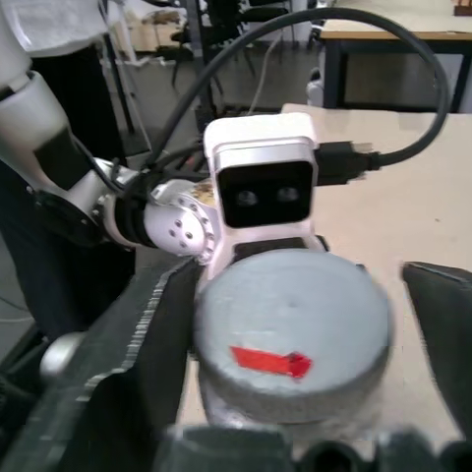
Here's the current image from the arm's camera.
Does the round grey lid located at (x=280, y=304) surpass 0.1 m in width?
No
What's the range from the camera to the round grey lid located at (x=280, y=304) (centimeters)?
9 cm
